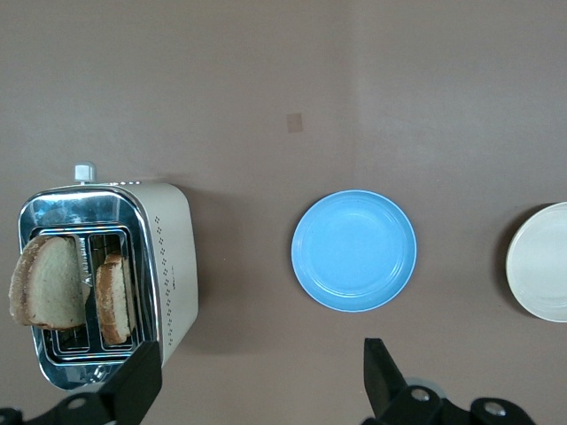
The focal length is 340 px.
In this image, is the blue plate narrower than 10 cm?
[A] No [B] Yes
[A] No
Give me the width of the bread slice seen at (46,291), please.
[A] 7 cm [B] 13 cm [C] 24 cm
[A] 7 cm
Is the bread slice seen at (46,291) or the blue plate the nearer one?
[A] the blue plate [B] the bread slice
[B] the bread slice
